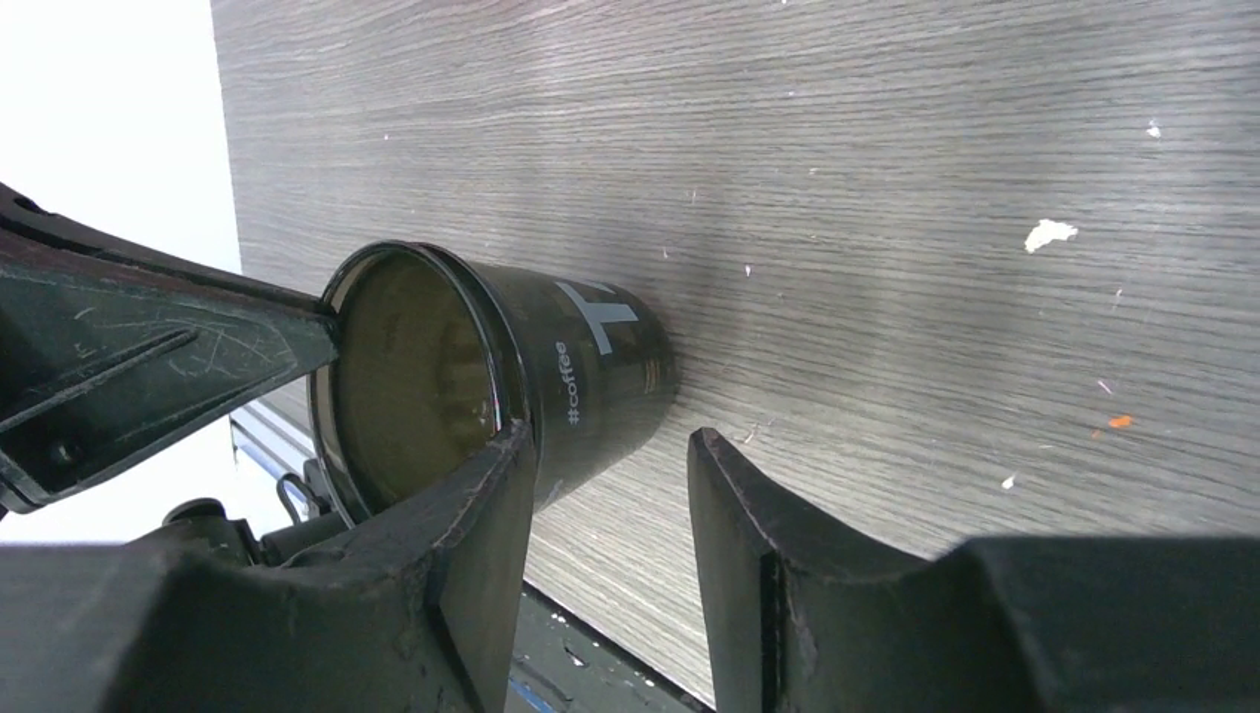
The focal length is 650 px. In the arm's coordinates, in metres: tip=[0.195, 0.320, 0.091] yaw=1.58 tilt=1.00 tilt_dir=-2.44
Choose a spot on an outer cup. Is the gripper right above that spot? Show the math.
Outer cup: at (483, 345)
Spot straight below the gripper: (787, 390)
Gap right in the picture ≈ -0.031 m
Gap up in the picture ≈ 0.021 m
Picture right, in the arm's axes = (cos(yaw), sin(yaw)) = (cos(1.58), sin(1.58)) = (-0.009, 1.000)
Picture up, in the arm's axes = (-sin(yaw), cos(yaw)) = (-1.000, -0.009)
Move = gap right × picture right + gap up × picture up = -0.031 × (-0.009, 1.000) + 0.021 × (-1.000, -0.009) = (-0.021, -0.031) m
New position = tip + move = (0.195, 0.320) + (-0.021, -0.031) = (0.174, 0.289) m
Length of the move = √((-0.021)² + (-0.031)²) = 0.037 m
Lined up (within 0.02 m)? 0.037 ≥ 0.02, so no
